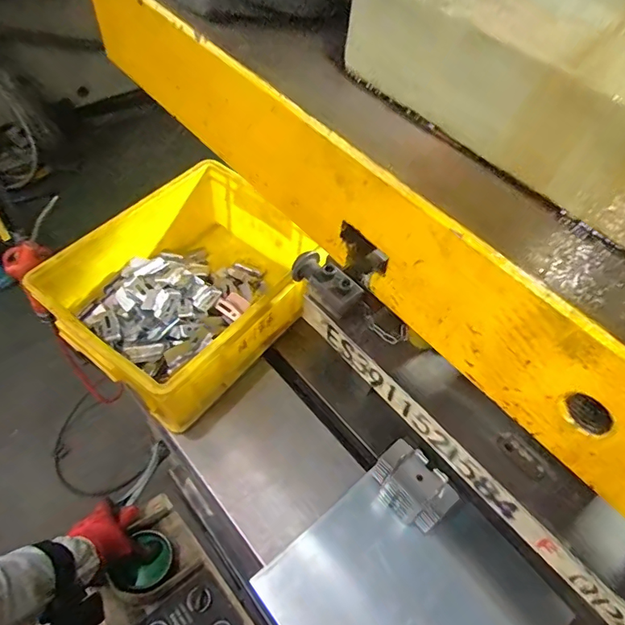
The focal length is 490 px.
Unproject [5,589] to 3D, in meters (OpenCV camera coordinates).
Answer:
(-0.274, 0.247, 0.439)

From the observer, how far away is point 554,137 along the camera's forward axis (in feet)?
0.759

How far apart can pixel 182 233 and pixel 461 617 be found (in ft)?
2.181

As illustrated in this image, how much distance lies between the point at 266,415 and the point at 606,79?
0.556 metres

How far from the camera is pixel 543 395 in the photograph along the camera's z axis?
0.247 meters

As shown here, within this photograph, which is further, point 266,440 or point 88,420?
point 88,420

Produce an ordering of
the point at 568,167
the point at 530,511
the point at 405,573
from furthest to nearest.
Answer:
the point at 405,573 → the point at 530,511 → the point at 568,167

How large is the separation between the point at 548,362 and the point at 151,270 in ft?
1.958

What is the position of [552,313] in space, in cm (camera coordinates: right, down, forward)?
(10.6, 0.1, 21.7)

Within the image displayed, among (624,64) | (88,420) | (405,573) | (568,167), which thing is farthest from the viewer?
(88,420)

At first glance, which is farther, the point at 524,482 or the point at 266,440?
the point at 266,440

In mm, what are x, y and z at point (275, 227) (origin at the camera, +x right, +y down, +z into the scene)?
(-57, -133, 770)

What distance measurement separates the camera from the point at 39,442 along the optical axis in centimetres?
169.0

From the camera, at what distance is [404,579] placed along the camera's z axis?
22.37 inches

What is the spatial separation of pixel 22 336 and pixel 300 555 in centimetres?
163.3

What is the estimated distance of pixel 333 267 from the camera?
1.964ft

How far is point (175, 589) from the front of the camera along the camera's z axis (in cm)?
65.3

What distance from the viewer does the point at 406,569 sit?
57.4 centimetres

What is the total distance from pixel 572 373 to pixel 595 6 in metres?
0.160

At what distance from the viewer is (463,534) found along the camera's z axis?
0.603 m

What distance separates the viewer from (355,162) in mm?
267

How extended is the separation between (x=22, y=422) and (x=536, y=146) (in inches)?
73.89

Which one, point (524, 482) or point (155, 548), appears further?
point (155, 548)
